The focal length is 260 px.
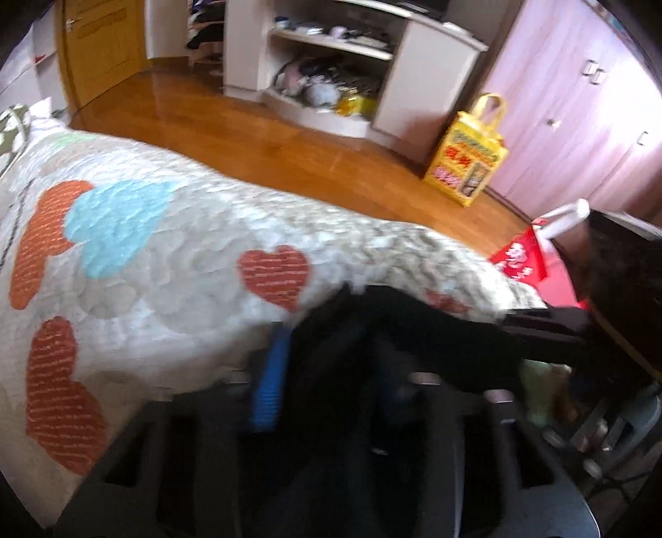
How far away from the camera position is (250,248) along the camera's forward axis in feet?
0.470

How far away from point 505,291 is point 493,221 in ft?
3.585

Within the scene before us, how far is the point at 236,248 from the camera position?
0.140m

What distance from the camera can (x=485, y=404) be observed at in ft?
0.203

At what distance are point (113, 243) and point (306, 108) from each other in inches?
45.43

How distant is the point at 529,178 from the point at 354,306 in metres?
1.339

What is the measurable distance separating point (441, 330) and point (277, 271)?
9.8cm

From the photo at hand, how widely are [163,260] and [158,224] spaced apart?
2.8cm

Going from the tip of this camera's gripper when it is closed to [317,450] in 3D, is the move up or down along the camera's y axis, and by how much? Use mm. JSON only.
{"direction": "down", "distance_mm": 35}

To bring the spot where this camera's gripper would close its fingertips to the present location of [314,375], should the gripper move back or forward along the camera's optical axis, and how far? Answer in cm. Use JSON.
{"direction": "back", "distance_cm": 3.1}

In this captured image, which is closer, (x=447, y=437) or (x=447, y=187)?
(x=447, y=437)

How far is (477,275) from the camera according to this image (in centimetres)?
17.5

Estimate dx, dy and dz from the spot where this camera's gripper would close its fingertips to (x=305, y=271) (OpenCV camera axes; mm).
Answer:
(-12, -34, 14)

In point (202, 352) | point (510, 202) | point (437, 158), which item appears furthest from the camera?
point (510, 202)

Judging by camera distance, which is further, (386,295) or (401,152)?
(401,152)

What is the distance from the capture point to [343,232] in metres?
0.189

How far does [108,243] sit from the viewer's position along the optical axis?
4.53 inches

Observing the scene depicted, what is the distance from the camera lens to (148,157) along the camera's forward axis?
0.187m

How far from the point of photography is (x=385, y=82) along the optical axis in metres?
0.834

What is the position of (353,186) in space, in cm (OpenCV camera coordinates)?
(9.6, -31.7, 92.4)

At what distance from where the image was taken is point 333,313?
0.421 ft

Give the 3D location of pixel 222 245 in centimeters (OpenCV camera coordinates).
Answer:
(-6.1, -1.5, 13.9)

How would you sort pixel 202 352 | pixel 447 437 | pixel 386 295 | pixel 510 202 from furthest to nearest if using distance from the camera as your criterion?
pixel 510 202
pixel 386 295
pixel 202 352
pixel 447 437

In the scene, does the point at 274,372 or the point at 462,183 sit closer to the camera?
the point at 274,372

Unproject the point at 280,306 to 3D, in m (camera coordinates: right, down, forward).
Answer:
(-0.024, 0.018, 0.128)

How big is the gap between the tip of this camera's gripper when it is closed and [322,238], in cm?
7.0

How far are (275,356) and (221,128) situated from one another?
125.0cm
